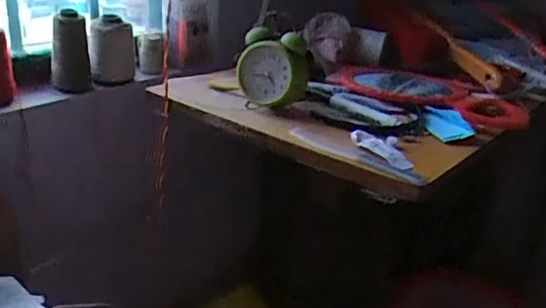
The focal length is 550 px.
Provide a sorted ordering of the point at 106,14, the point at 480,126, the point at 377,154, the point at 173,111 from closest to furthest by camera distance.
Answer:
the point at 377,154 < the point at 480,126 < the point at 173,111 < the point at 106,14

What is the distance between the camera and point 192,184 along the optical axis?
2.692ft

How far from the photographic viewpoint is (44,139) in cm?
75.4

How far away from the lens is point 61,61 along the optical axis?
755 mm

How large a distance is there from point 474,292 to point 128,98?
2.953ft

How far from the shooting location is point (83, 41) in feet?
2.561

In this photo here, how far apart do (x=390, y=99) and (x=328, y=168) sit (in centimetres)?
16.6

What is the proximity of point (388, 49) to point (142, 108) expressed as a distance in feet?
1.377

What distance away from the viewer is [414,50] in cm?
93.0

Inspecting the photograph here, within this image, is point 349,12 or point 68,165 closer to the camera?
point 68,165

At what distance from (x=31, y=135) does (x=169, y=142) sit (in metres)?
0.186

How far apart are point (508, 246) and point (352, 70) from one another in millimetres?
677

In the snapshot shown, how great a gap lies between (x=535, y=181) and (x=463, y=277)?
0.890 feet

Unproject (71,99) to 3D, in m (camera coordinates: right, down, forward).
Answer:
(-0.287, -0.077, 0.778)

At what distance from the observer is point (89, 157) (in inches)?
31.03

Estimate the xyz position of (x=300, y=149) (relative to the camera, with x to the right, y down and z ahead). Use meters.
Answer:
(0.031, -0.005, 0.602)

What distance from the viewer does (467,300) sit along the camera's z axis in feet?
4.069

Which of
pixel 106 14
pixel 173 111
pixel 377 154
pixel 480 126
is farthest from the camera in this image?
pixel 106 14

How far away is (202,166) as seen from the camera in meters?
0.785

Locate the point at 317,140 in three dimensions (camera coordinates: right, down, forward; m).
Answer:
(0.050, -0.015, 0.620)

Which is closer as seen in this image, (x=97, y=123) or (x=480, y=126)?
(x=480, y=126)

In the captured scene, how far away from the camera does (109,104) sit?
2.536ft
